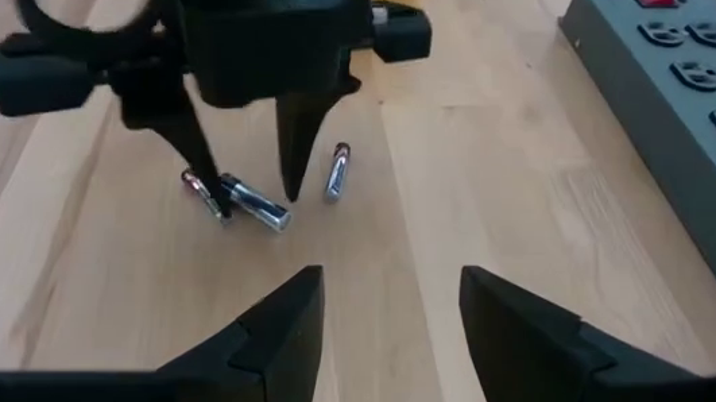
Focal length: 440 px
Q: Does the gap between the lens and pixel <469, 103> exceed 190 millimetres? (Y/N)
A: Y
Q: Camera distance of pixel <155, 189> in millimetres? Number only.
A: 258
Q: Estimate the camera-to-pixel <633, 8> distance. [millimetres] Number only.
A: 350
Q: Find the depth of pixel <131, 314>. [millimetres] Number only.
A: 211
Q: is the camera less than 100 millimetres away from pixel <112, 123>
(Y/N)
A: N
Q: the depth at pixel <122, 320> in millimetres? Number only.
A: 209
